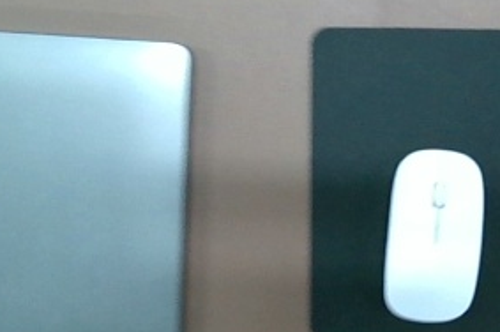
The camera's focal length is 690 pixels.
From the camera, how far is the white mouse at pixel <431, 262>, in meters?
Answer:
about 0.44 m
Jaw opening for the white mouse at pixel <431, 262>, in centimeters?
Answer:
about 6 cm
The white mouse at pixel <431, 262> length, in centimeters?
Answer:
about 11 cm
